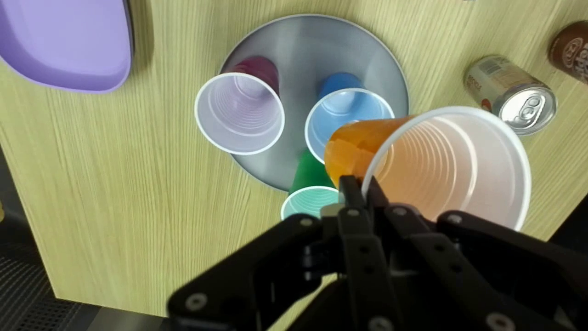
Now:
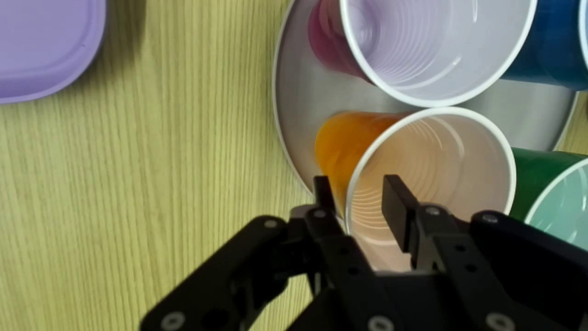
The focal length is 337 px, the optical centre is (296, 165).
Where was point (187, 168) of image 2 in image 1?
[169, 122]
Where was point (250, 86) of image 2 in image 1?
hidden
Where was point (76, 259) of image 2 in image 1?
[118, 151]
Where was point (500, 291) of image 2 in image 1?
on the gripper
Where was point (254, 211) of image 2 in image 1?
[203, 150]
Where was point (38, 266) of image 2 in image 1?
[102, 150]
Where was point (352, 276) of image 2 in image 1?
on the gripper
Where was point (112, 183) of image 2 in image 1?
[134, 121]
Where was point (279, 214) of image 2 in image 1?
[216, 155]
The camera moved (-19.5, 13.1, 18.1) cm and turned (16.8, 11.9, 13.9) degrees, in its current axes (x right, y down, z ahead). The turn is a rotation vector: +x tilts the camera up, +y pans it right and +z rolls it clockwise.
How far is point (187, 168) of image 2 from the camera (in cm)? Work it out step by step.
Match in image 1: (169, 122)
Lens distortion: small
Without the rotation = (169, 122) rotated by (-16.8, -11.9, -13.9) degrees = (82, 267)
Disparity in x = 82 − 187 = -105 px
Pixels from centre = 82 − 296 = -214 px
Depth = (focal length × move right − pixels from centre × move ahead) / disparity = (337 × (-19.5) − (-214) × 18.1) / (-105) = (-6571.5 − (-3873.4)) / (-105) = -2698.1 / (-105) = 25.7 cm
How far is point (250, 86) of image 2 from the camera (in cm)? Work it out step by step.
Match in image 1: hidden, so can't triangulate
Estimated depth ≈ 25.1 cm
